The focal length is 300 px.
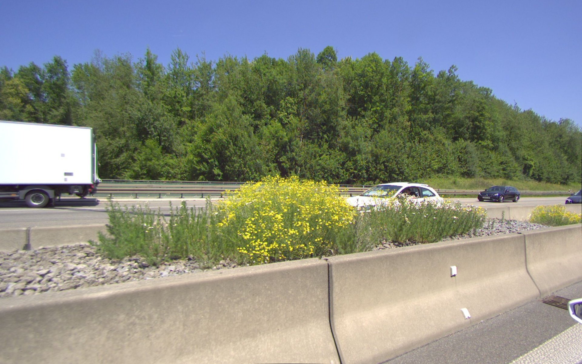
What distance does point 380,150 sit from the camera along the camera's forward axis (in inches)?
1522

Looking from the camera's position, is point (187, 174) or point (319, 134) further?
point (319, 134)

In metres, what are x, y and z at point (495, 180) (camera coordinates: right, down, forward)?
(34.84, -0.69, 51.41)

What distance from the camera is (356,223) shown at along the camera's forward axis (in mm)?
3245

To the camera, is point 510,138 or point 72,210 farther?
point 510,138

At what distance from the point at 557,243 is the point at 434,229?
2597 mm

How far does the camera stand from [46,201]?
47.8 ft

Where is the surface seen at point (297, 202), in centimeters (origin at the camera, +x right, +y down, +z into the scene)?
(5, 21, 358)

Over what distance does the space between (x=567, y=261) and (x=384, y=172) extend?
112ft

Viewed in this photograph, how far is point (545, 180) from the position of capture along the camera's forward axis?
6798 centimetres

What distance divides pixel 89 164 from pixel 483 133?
6320 centimetres

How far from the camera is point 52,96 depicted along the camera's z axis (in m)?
48.2

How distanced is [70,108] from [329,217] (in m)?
59.3

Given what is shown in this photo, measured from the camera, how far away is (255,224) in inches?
133

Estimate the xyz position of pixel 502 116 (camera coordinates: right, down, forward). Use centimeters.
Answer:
(4746, -1470, 6775)

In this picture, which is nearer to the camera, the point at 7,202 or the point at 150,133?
the point at 7,202

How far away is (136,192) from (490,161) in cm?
5906

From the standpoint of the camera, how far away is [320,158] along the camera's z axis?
3930 centimetres

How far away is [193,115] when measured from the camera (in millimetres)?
48227

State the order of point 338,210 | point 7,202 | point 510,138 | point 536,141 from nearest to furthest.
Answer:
point 338,210, point 7,202, point 510,138, point 536,141

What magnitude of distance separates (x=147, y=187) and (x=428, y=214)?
57.8ft

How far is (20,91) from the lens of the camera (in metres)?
45.3

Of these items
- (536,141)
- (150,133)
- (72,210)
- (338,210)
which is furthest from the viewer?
(536,141)
